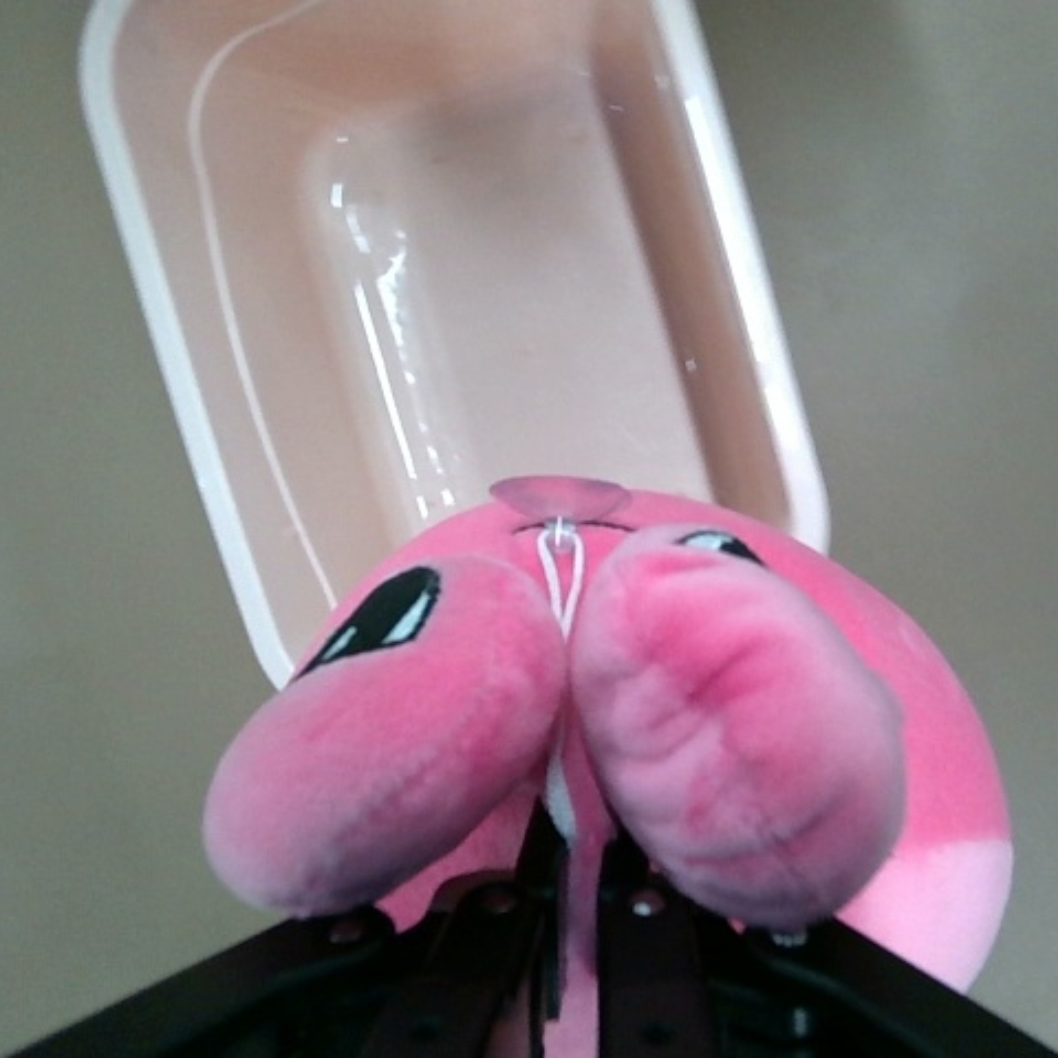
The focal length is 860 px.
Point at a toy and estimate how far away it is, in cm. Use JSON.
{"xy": [642, 662], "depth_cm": 11.7}
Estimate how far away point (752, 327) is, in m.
0.323
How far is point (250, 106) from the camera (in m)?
0.421
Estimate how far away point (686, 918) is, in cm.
11.5
